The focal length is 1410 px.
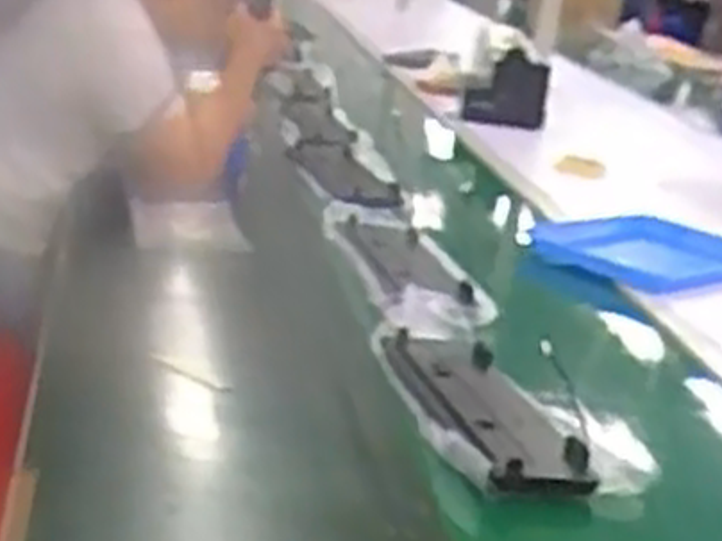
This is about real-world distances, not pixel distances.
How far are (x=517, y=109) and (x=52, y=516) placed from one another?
6.484ft

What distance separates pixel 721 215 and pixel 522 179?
0.355m

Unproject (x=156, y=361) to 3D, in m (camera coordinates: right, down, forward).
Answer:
(-0.188, 0.084, 1.296)

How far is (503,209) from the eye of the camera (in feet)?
8.506

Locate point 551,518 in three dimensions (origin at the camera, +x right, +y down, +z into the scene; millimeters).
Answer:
(156, 204, 1184)

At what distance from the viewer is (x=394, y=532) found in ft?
3.628

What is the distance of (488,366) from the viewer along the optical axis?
1.461 metres

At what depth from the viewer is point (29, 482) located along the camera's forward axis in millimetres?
1085

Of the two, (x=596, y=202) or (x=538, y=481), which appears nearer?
(x=538, y=481)

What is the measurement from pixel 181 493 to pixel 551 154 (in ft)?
5.643

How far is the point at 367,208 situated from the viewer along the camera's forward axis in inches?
78.44

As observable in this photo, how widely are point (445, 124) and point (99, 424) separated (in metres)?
1.690

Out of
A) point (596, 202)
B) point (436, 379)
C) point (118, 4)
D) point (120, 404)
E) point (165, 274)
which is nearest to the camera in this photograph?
point (120, 404)

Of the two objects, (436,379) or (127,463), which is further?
(436,379)

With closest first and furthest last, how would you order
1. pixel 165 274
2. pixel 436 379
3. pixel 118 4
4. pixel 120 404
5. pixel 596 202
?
pixel 120 404 < pixel 436 379 < pixel 165 274 < pixel 118 4 < pixel 596 202

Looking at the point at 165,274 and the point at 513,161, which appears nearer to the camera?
the point at 165,274

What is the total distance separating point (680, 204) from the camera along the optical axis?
2.542 m

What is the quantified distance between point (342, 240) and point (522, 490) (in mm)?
749

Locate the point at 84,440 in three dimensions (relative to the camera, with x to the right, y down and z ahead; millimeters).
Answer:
(-236, 145, 1202)

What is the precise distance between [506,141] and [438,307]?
1.285 meters

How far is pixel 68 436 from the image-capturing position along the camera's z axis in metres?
1.209

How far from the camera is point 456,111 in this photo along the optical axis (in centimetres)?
289.6

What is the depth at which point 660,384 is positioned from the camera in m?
2.358
